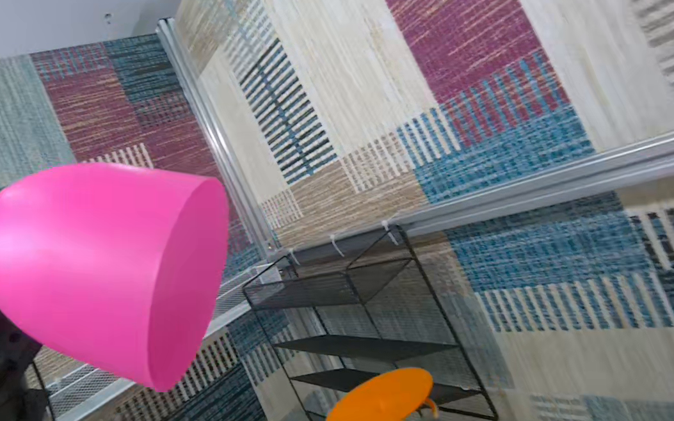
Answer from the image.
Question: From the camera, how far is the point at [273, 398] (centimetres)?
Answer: 90.8 cm.

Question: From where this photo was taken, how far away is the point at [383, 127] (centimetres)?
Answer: 64.8 cm.

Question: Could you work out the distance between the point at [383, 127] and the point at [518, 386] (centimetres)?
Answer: 40.1 cm.

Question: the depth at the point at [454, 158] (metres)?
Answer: 0.601 m.

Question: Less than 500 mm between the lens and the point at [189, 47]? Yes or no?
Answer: No.

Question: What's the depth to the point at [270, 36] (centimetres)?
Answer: 72.1 cm.

